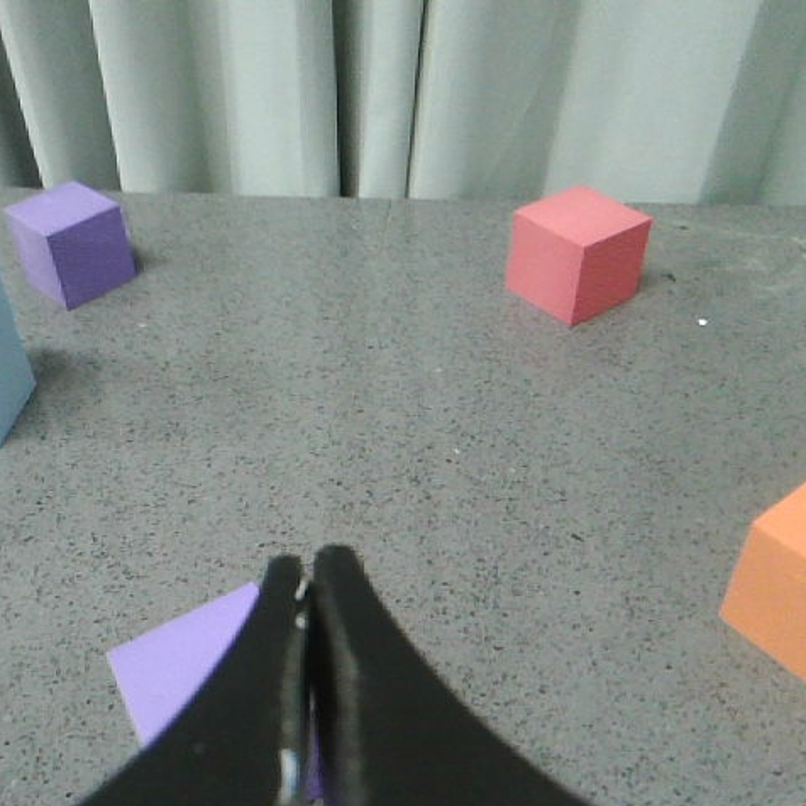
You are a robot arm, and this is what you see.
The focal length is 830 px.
Prompt: Would sliding the purple cube @ (x=70, y=237) a little rightward in the image bring it nearer to the orange cube @ (x=789, y=591)?
Response: Yes.

Prompt: If a loop walks image rows from top to bottom, which of the orange cube @ (x=789, y=591) or the purple cube @ (x=70, y=237) does it hit last?
Response: The orange cube.

Prompt: After a horizontal flip (left swapped with right), which half of the image would the orange cube @ (x=789, y=591) be in, right or left?
Response: Left.

Prompt: Compared with the spot now at the image centre, does the purple cube @ (x=70, y=237) slip out of the picture earlier or later when the camera turns right?
Response: Earlier.

